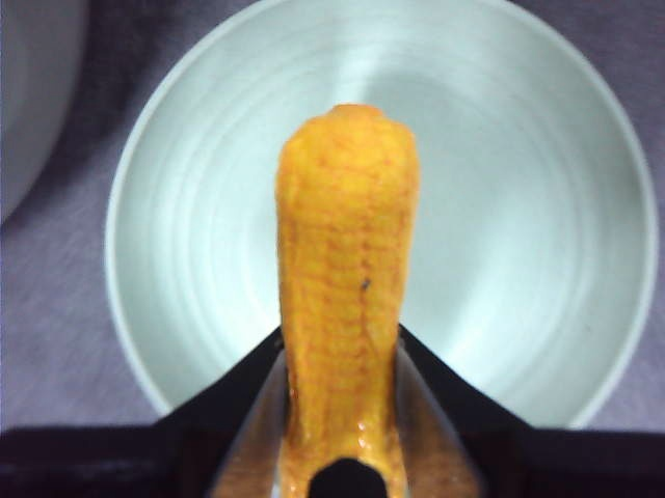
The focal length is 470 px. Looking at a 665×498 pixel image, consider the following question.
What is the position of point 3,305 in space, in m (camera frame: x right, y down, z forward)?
(-0.146, 0.025, 0.204)

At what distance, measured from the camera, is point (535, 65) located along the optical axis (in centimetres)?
16.7

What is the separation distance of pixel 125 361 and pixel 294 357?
13.5 cm

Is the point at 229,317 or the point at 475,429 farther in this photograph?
the point at 229,317

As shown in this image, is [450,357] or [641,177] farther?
[450,357]

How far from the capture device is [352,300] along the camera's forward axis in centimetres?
10.1

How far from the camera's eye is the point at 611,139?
0.555 feet

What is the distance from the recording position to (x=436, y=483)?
9.1 centimetres

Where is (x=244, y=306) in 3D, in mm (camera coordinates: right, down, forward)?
(-41, 25, 200)

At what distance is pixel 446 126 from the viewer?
0.186 metres

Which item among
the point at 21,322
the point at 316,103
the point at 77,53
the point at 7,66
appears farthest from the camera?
the point at 21,322

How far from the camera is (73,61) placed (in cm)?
15.2

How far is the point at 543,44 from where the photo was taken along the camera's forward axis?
0.161 m

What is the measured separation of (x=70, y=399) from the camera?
21.3 centimetres

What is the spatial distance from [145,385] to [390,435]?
0.111 meters

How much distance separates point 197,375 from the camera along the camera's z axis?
19.6cm

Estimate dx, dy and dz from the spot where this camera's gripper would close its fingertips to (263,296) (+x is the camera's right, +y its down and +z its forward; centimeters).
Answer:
(-3.3, -0.5, 6.5)

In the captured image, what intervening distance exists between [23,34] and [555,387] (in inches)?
8.74

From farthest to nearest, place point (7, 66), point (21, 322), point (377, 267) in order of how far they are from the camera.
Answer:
1. point (21, 322)
2. point (7, 66)
3. point (377, 267)

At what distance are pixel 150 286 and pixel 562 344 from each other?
0.171m

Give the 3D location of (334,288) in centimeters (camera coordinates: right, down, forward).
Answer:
(-0.1, 0.9, 10.1)

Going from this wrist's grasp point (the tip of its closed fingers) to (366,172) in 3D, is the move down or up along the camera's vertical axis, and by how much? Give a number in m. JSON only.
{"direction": "up", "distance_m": 0.041}

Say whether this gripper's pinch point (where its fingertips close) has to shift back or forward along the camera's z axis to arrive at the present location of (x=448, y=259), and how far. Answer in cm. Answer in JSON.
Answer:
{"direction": "forward", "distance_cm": 6.5}

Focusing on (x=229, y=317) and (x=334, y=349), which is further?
(x=229, y=317)

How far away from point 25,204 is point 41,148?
52 millimetres

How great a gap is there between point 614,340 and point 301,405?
0.139m

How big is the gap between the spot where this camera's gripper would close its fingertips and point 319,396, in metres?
0.029
